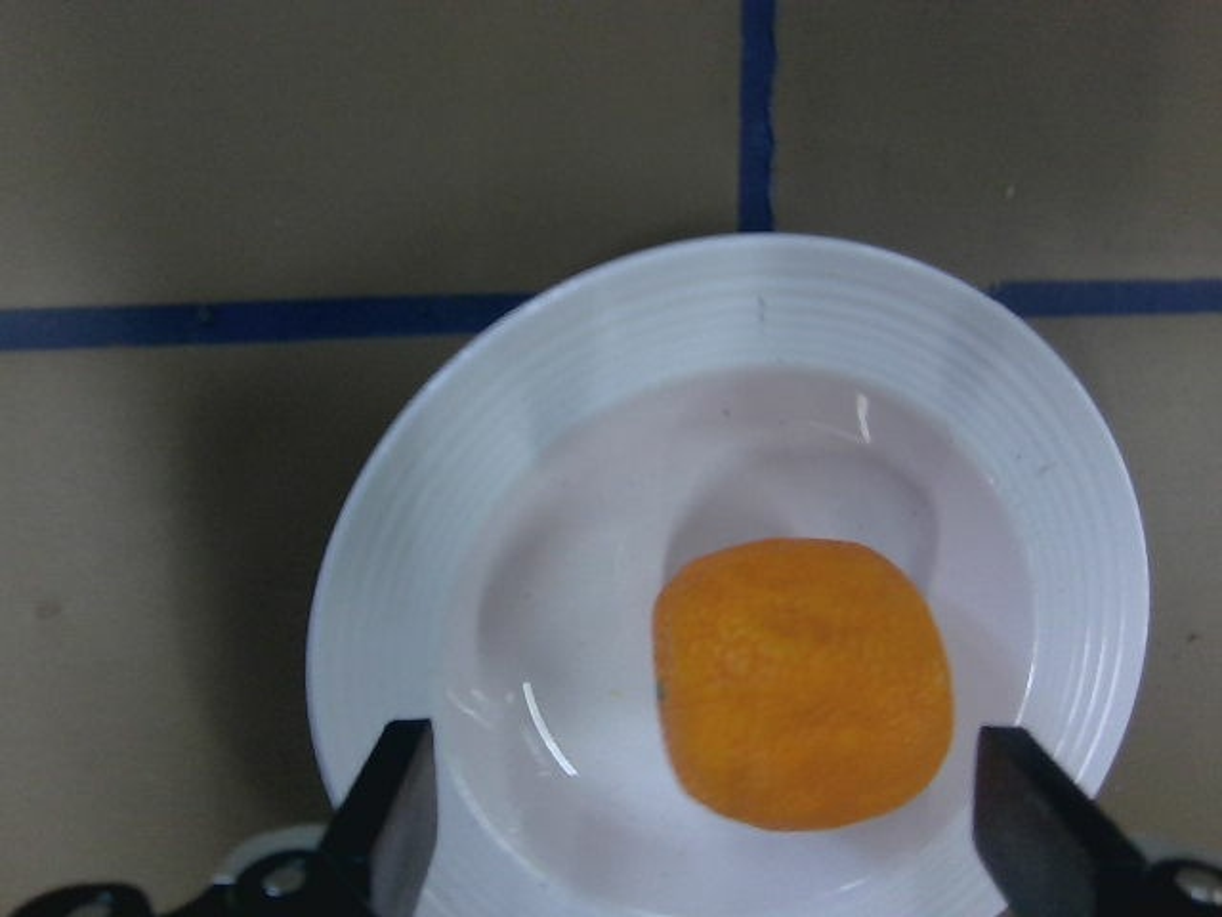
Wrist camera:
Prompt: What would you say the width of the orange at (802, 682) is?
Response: 67mm

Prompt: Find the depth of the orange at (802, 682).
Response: 194mm

